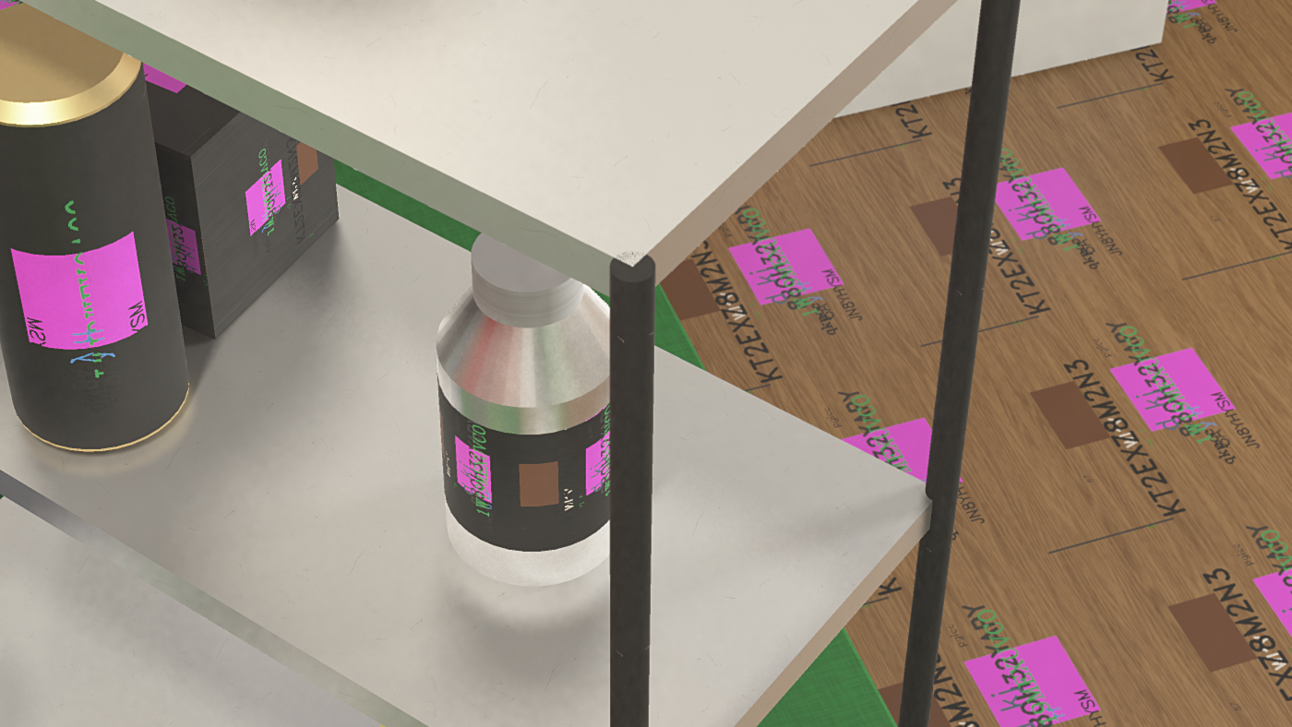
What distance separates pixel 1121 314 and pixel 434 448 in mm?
1396

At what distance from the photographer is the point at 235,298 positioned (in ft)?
2.891

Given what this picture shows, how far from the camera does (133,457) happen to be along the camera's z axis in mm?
845

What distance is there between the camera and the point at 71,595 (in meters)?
1.079

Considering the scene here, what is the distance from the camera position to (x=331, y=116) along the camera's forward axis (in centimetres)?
63.5

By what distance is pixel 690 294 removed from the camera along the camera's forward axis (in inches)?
86.11

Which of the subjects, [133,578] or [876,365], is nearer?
[133,578]

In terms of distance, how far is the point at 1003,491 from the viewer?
204.3 centimetres

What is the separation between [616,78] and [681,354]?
21.68 inches

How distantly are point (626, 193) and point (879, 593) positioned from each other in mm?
1380

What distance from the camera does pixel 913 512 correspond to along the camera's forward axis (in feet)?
2.729

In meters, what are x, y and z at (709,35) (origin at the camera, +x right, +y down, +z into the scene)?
(0.015, -0.076, 0.657)

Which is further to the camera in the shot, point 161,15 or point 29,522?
point 29,522

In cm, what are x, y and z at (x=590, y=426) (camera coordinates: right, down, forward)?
(-1.5, 1.7, 77.3)

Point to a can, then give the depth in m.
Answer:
(83, 242), 0.784 m

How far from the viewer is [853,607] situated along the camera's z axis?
0.816 meters

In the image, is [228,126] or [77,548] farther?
[77,548]

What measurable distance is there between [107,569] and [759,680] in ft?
1.261
